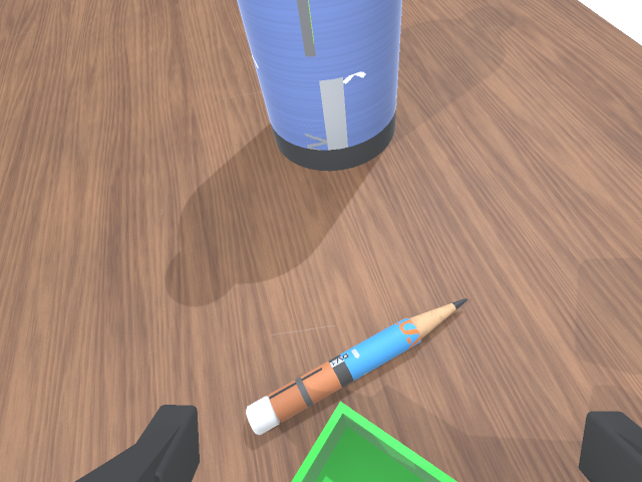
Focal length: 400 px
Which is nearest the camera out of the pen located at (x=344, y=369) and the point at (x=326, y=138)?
The pen located at (x=344, y=369).
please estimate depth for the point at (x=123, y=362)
Approximately 16.3cm.
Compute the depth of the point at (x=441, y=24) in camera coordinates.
Approximately 27.2cm.
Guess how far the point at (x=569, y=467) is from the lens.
Approximately 12.6cm.
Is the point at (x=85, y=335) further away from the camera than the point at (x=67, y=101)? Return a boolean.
False
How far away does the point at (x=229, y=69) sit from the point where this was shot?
Approximately 27.1cm.
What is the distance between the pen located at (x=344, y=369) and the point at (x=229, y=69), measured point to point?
Approximately 22.0cm.
